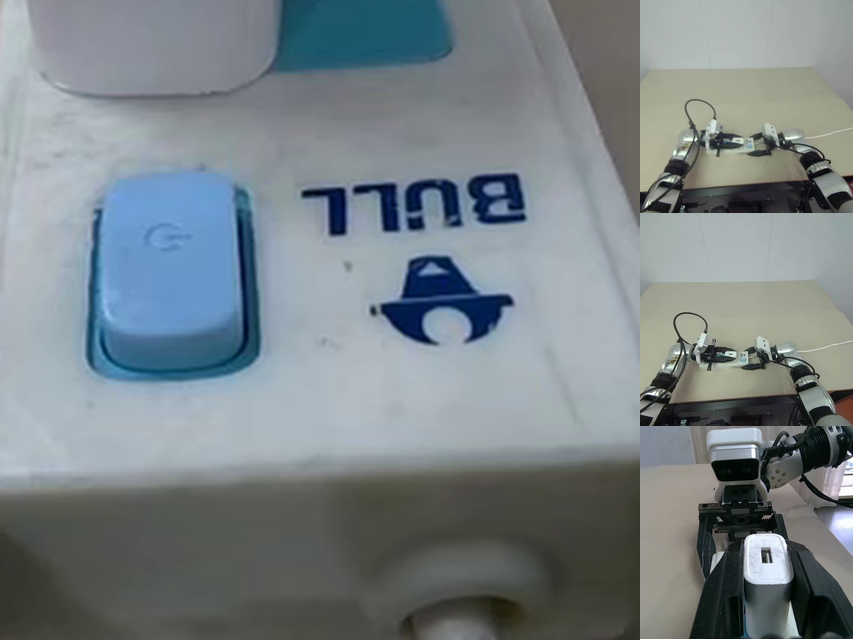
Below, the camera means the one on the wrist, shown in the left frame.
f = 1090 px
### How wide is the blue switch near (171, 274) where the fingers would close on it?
Around 1.2 cm

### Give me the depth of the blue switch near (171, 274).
Around 8.1 cm

